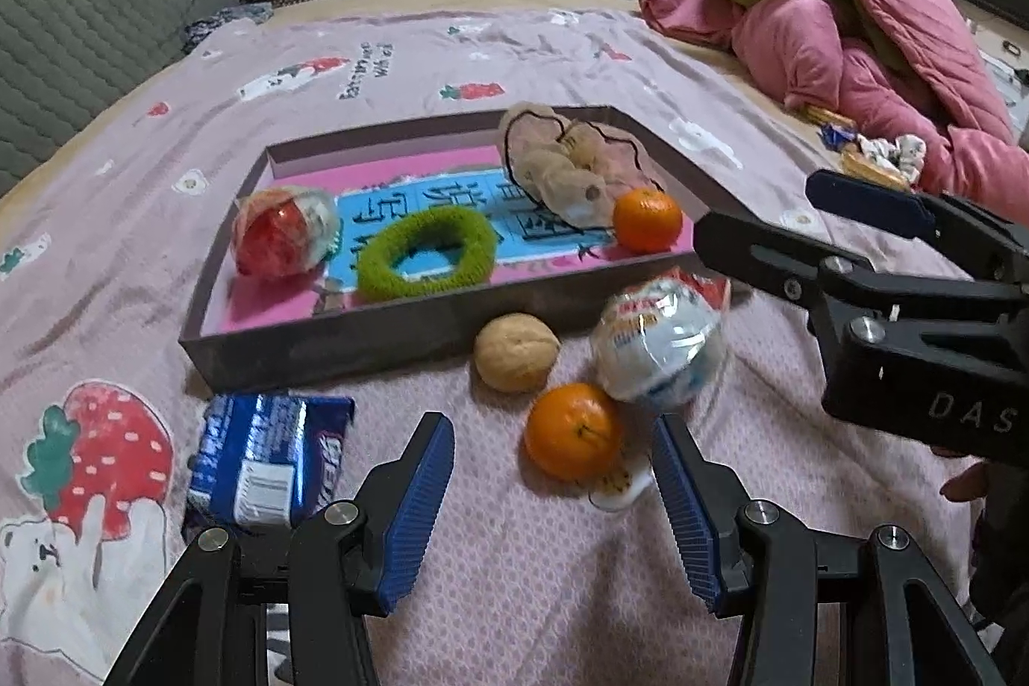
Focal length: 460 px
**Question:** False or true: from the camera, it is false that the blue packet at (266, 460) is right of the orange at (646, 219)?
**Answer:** true

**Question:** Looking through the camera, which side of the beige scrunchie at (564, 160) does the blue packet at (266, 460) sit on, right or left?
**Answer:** left

